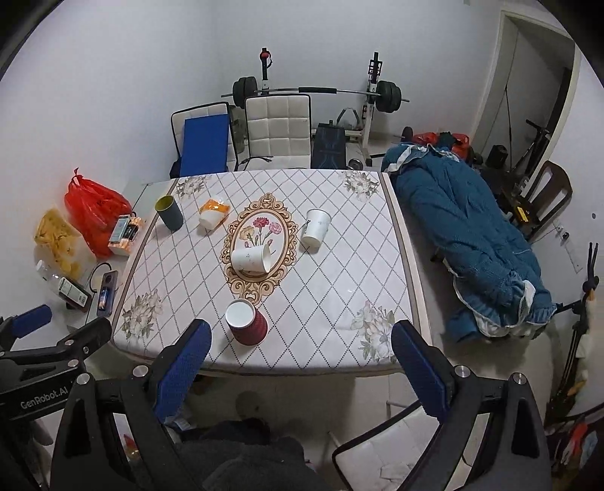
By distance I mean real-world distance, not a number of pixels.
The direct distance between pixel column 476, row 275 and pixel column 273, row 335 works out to 105 centimetres.
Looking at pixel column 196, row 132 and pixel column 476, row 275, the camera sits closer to pixel column 476, row 275.
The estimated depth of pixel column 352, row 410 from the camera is 101 centimetres.
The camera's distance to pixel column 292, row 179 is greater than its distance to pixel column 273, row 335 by 31 centimetres.
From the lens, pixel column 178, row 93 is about 115 centimetres away.
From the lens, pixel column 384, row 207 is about 75 centimetres away.
